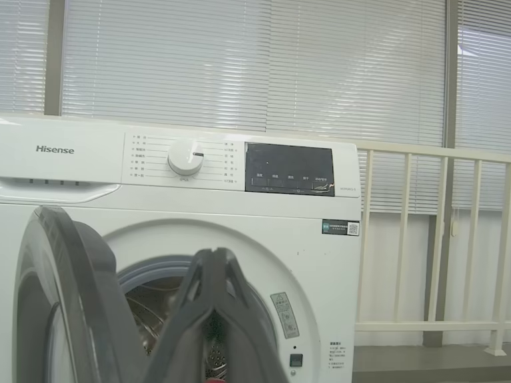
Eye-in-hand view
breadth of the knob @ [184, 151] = 5.2 centimeters
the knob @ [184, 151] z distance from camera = 48.1 centimeters
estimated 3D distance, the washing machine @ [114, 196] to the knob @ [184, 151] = 12.4 centimeters
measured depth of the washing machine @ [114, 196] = 47.4 centimeters
